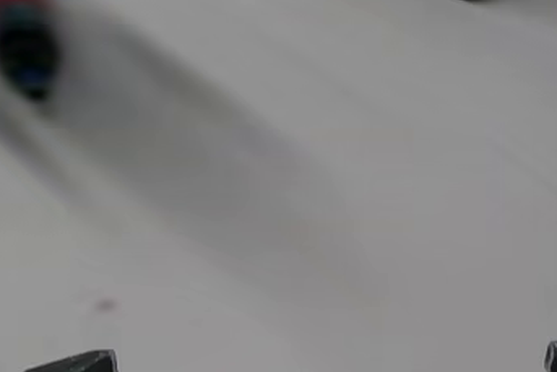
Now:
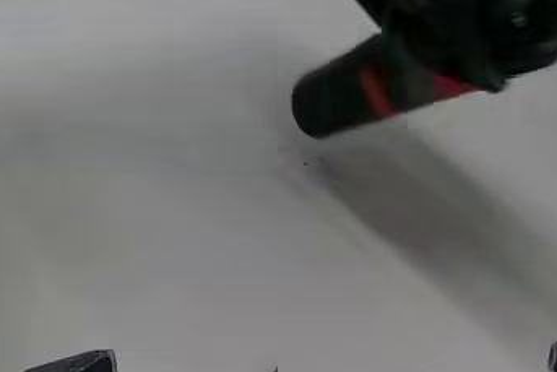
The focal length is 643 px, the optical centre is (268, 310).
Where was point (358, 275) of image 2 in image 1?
[188, 215]
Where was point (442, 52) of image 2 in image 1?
moved
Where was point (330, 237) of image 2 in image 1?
[159, 181]
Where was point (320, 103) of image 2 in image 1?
moved
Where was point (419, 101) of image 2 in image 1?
moved
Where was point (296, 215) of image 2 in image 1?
[123, 161]
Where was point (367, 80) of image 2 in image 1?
moved
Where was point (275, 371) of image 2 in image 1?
[105, 312]
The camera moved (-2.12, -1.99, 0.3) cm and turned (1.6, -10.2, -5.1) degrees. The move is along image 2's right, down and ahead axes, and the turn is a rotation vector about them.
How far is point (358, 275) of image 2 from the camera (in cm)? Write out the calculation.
Same point in image 1: (188, 215)
Lens distortion: small
With the camera's turn undone = (188, 215) rotated by (-1.6, 10.2, 5.1) degrees = (311, 232)
Disparity in x = 311 - 358 = -47 px
Pixels from centre = 311 - 268 = 43 px
Depth = (focal length * move right - pixels from centre * move ahead) / disparity = (643 * (-2.12) - 43 * 0.3) / (-47) = (-1363.16 - 12.9) / (-47) = -1376.06 / (-47) = 29.3 cm
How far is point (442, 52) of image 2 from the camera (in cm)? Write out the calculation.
Same point in image 1: it moved, so can't triangulate
Depth by eye: about 21.2 cm
